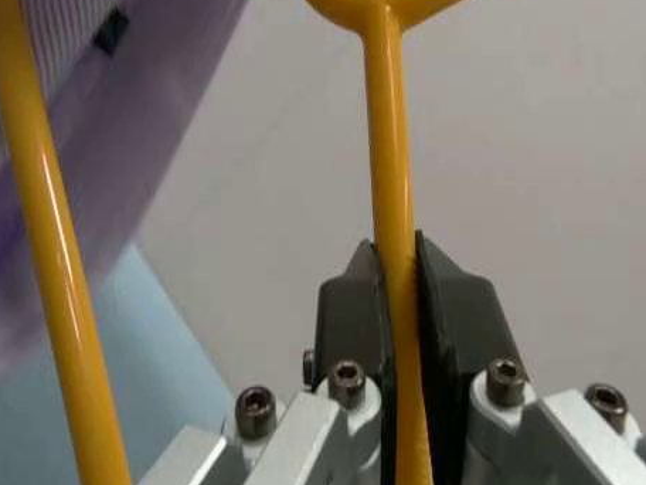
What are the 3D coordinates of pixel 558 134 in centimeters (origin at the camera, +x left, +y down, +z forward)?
(-30.8, -10.6, 58.5)

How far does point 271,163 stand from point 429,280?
1.680 feet

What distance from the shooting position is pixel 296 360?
0.573 m

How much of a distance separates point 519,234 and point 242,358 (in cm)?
36.8

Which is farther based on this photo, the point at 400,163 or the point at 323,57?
the point at 323,57

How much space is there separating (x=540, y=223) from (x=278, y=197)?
1.107 ft

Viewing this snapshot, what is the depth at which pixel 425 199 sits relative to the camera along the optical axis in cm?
58.3

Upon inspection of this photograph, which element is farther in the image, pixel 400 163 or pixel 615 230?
pixel 615 230

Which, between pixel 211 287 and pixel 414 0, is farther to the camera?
pixel 211 287

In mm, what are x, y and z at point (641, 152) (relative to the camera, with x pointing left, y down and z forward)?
(-415, -89, 575)

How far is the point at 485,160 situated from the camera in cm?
58.5

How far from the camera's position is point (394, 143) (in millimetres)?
126

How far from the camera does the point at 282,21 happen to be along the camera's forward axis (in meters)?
0.625

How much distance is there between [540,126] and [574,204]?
8.8cm

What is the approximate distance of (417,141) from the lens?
0.592 metres

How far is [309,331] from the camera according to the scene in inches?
22.69

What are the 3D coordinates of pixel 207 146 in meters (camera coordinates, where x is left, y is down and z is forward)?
(0.149, -0.092, 0.615)

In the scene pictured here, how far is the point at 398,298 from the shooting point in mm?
119

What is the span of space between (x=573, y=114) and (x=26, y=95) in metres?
0.619

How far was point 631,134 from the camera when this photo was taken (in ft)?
1.898

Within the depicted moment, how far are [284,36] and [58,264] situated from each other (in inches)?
21.33
